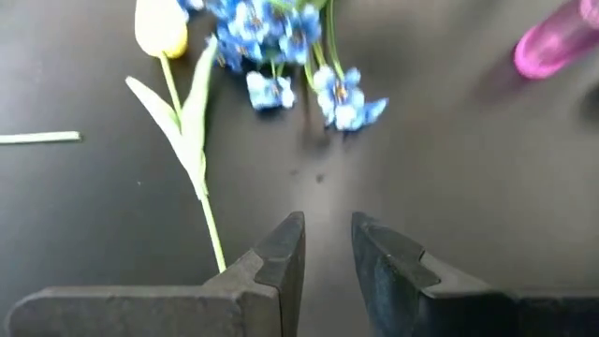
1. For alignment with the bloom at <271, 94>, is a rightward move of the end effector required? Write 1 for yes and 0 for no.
0
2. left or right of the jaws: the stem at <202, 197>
Left, as far as I can tell.
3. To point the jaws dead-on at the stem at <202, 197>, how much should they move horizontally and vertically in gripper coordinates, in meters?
It's 0.082m left and 0.036m down.
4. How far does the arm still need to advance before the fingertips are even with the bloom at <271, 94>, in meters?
Estimated 0.138m.
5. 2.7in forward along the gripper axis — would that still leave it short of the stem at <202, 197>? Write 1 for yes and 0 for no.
1
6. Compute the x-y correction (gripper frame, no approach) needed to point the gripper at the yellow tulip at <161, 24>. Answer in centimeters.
The gripper should go 11.4cm left and 8.1cm up.
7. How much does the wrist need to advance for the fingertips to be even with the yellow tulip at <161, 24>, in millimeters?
147mm or so.
